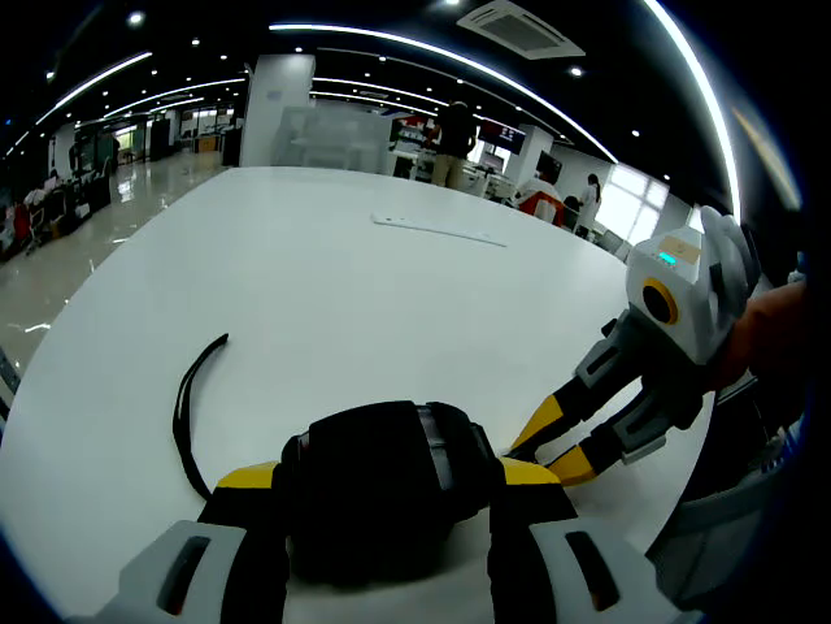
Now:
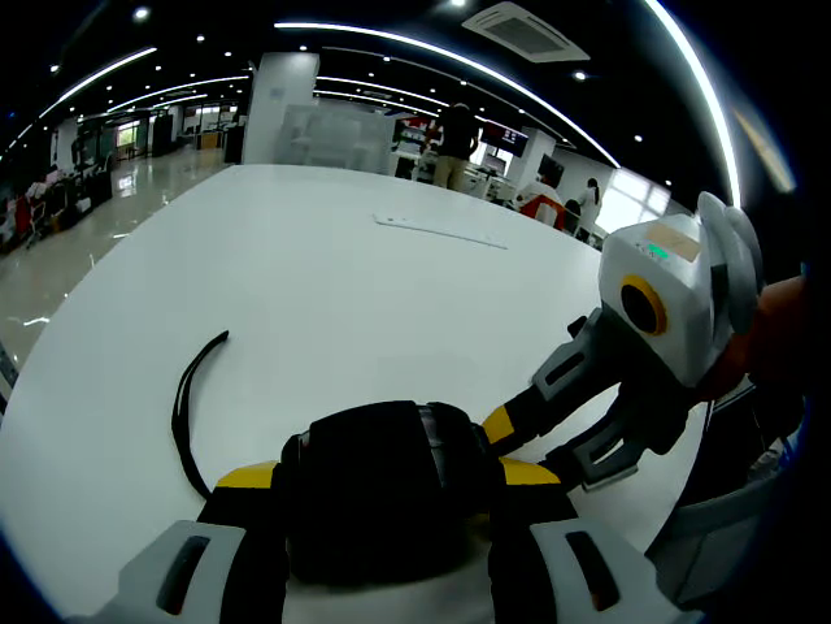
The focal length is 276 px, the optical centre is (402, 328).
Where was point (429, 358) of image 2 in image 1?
[429, 357]
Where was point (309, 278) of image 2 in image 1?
[308, 279]
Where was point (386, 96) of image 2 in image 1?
[383, 96]
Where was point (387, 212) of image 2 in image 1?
[386, 212]
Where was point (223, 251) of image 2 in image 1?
[222, 254]
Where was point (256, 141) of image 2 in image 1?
[254, 143]
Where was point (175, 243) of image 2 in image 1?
[174, 247]
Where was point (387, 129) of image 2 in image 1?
[384, 129]
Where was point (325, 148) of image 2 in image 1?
[323, 149]
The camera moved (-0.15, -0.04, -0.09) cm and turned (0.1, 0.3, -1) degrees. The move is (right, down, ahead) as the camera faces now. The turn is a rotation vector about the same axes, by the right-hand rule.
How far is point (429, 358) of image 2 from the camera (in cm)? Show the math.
In image 1: (429, 357)
Lens distortion: small
With the camera's turn undone = (429, 357) rotated by (-0.1, -0.3, 1) degrees = (427, 358)
Disparity in x = 427 - 429 = -2 px, too small to triangulate
Depth by eye ≈ 23.3 cm
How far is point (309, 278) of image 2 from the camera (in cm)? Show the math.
In image 1: (308, 279)
Lens distortion: small
With the camera's turn undone = (308, 279) rotated by (-0.1, -0.3, 1) degrees = (307, 278)
Disparity in x = 307 - 309 = -2 px, too small to triangulate
Depth by eye ≈ 27.9 cm
